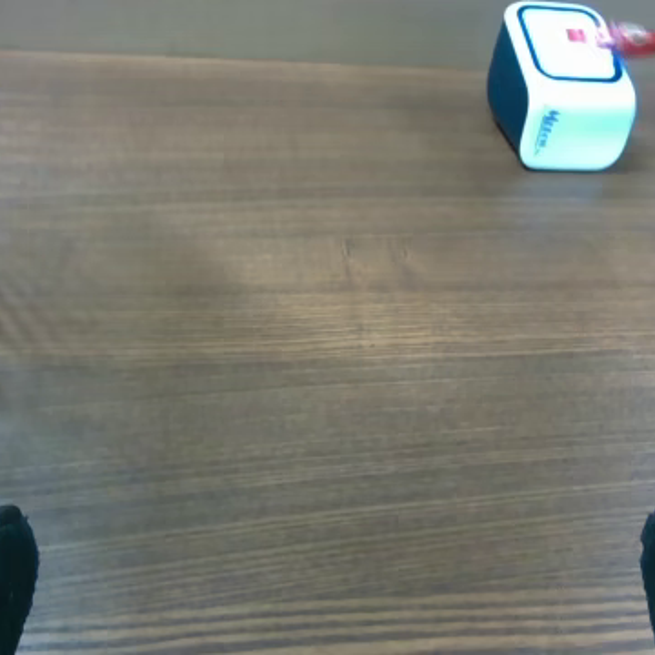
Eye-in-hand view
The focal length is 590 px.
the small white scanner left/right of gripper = right
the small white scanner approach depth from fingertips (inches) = 15.5
